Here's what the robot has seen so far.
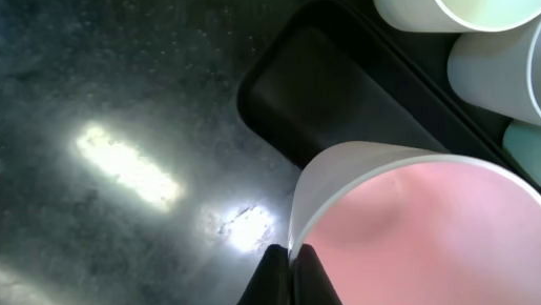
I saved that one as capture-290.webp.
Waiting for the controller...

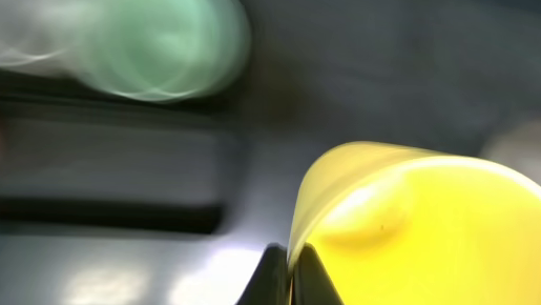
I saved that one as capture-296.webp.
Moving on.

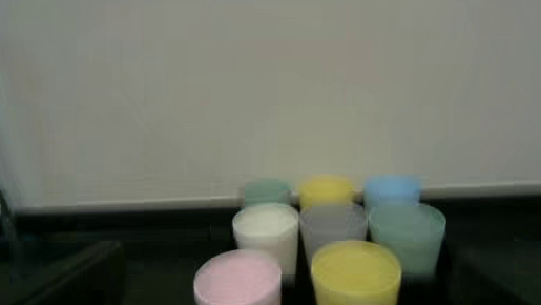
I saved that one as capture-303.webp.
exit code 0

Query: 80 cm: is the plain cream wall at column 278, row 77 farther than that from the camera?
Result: no
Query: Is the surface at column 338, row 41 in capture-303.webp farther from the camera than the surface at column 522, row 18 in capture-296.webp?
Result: yes
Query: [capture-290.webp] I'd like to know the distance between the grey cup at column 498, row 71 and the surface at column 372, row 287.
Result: about 14.3 cm
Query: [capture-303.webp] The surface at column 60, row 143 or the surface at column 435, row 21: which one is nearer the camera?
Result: the surface at column 435, row 21
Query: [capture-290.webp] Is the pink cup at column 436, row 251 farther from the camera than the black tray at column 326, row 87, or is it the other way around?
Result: the black tray
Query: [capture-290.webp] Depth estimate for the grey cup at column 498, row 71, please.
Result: about 19.2 cm
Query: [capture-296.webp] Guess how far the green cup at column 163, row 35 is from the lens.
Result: about 29.1 cm
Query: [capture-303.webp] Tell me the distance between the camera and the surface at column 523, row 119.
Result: about 52.9 cm
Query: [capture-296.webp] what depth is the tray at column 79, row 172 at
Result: about 27.6 cm
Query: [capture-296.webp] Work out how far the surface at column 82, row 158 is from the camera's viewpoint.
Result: about 27.6 cm
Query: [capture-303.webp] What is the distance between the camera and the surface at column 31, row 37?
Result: about 55.3 cm
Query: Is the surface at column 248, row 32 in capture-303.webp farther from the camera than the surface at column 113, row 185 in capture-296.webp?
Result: yes
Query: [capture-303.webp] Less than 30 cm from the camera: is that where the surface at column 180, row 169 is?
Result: no
